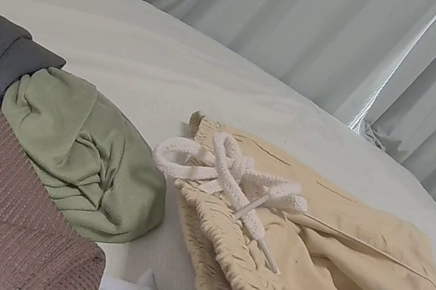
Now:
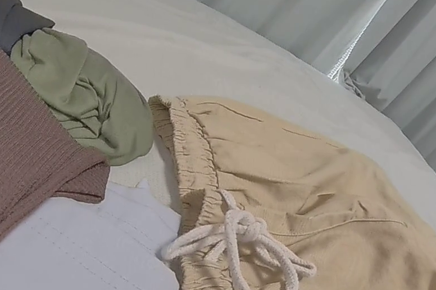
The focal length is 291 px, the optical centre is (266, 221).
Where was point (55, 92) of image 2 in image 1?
[49, 151]
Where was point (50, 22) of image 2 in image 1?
[60, 61]
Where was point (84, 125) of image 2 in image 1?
[82, 193]
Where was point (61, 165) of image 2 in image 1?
[37, 270]
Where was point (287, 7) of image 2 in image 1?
[311, 56]
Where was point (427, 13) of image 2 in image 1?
out of view
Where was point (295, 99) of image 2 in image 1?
[320, 155]
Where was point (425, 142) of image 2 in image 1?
out of view
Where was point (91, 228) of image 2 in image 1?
out of view
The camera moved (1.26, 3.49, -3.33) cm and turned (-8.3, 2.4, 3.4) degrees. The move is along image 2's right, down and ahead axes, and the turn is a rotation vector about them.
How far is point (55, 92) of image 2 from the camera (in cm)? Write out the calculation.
Same point in image 1: (49, 151)
Lens distortion: too large to triangulate
Depth by eye ≈ 15.3 cm
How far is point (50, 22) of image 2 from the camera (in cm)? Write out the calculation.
Same point in image 1: (60, 61)
Lens distortion: too large to triangulate
Depth by eye ≈ 19.6 cm
